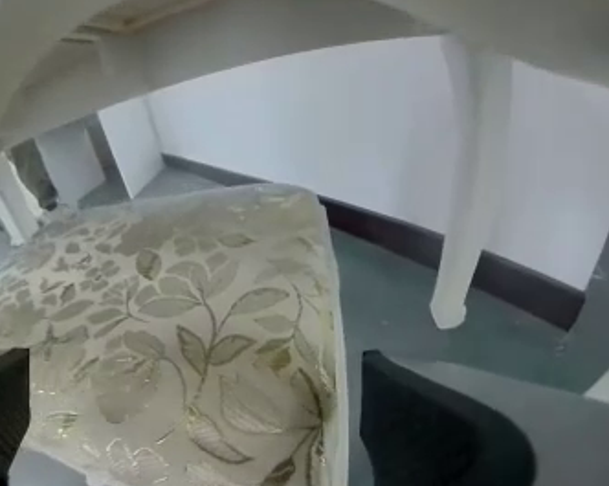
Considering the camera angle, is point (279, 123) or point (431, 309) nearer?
point (431, 309)

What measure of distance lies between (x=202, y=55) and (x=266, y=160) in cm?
82.4

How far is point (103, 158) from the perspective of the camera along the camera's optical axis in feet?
5.893

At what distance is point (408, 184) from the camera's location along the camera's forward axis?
2.452ft

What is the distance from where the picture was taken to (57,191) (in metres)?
1.363

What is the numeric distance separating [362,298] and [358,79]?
550 millimetres

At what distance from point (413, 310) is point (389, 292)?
0.258 ft

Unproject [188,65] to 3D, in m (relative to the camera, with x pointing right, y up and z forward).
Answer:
(-0.125, 0.216, 0.272)

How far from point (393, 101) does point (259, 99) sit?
504 millimetres

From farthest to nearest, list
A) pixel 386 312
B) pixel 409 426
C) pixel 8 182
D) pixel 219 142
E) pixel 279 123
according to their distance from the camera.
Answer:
1. pixel 219 142
2. pixel 279 123
3. pixel 386 312
4. pixel 8 182
5. pixel 409 426

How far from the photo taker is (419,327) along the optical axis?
2.148 feet

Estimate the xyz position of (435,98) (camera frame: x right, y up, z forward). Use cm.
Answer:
(30.5, 30.1, 58.5)

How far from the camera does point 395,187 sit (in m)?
0.777

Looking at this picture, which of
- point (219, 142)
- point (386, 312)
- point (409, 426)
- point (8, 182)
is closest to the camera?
point (409, 426)

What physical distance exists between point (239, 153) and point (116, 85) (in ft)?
3.098

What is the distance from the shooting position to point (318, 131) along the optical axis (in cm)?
85.0

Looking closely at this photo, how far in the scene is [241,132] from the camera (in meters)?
1.100

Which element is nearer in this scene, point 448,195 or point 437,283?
point 437,283

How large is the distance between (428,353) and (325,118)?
658 mm

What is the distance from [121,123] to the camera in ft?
4.393

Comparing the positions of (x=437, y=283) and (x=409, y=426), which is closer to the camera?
(x=409, y=426)

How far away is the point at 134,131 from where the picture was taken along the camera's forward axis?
4.845 ft

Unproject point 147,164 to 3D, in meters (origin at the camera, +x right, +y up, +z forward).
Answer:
(-1.036, 0.542, 1.617)
